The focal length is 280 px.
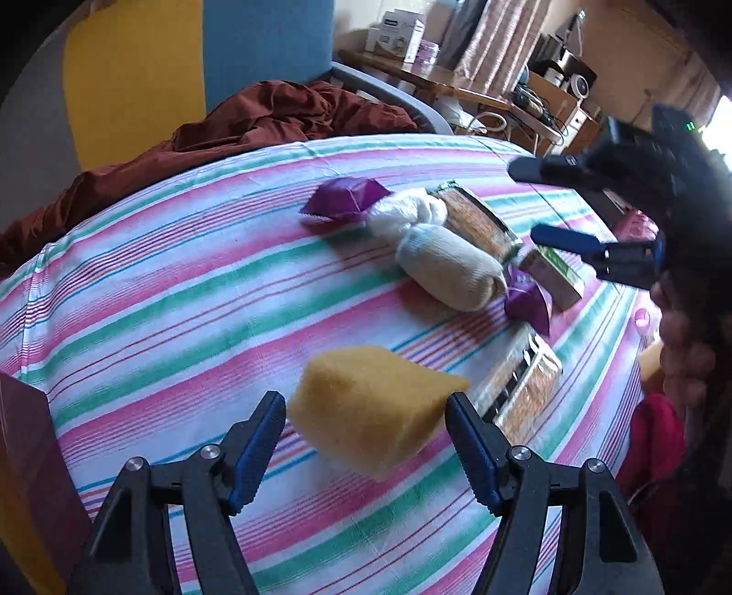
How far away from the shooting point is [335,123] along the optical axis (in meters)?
0.447

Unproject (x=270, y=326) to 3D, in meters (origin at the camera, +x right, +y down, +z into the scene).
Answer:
(-0.061, 0.004, 0.175)

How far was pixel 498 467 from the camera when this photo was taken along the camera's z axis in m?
0.067

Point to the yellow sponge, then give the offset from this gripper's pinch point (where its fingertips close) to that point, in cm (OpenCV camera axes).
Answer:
(371, 408), offset (0.3, 0.0, -2.2)

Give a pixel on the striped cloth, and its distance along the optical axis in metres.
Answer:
[183, 293], 0.170 metres

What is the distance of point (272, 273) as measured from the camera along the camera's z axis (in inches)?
7.64

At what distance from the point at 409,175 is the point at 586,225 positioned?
376mm

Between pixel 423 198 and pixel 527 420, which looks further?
pixel 423 198

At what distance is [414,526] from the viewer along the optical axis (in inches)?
5.12

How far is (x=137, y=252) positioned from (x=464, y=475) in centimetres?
30.0

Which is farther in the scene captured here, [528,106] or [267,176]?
[528,106]

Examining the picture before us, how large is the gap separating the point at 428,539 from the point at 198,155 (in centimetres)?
41.4

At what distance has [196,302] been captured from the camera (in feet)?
0.557

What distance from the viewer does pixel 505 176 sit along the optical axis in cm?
36.7

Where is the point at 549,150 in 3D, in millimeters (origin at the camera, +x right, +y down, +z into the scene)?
(1296, -1189, 1376)

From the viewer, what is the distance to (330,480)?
137 mm

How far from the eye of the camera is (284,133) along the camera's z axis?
35.8cm

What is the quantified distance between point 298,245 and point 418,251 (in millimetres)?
93

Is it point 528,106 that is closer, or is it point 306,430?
point 306,430
